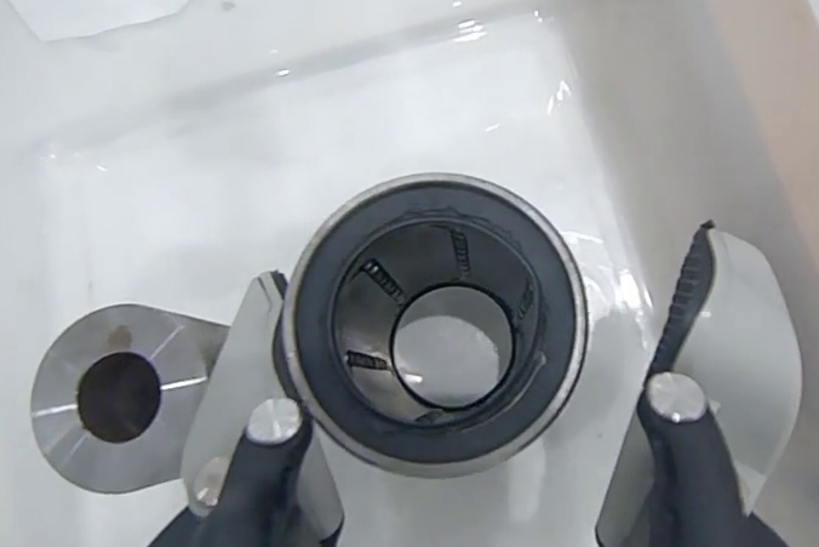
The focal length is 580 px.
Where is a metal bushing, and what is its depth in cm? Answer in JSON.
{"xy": [118, 387], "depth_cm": 11.9}
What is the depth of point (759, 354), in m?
0.09
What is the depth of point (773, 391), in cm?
9.1
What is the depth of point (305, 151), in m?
0.18
